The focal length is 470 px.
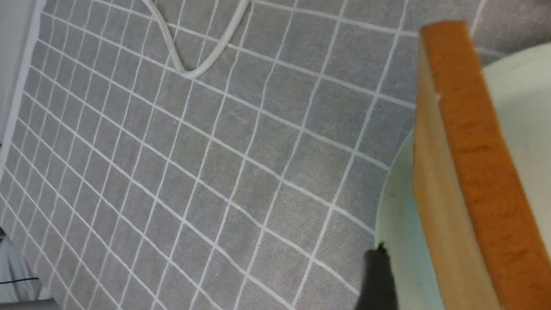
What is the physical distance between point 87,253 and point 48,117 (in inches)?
8.82

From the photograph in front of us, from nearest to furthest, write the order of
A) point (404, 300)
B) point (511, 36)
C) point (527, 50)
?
1. point (527, 50)
2. point (511, 36)
3. point (404, 300)

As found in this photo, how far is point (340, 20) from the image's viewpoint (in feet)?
1.103

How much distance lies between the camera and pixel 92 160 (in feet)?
1.857

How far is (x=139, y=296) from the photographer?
0.466 metres

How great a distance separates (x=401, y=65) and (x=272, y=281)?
18.1 centimetres

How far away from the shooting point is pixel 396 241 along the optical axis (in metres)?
0.278

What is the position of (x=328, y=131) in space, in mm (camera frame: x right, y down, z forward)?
(38, -17, 334)

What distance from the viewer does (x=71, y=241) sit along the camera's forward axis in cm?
57.6

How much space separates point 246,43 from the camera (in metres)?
0.405

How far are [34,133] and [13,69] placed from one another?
0.550ft

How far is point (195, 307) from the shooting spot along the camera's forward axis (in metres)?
0.407

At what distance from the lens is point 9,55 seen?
0.815m

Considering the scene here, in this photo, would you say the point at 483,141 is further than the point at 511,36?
No

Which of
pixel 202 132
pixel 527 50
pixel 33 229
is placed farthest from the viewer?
pixel 33 229

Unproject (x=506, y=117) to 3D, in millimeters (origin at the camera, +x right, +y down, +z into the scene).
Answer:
(124, -20, 250)

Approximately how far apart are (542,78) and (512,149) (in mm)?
39

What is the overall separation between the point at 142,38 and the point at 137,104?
0.072 meters

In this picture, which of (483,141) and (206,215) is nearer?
(483,141)

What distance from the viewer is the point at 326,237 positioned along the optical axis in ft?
1.065

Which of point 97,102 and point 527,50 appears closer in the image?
point 527,50

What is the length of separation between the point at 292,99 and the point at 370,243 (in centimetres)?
12.7

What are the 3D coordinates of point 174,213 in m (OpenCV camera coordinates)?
(-0.094, 0.055, 0.444)
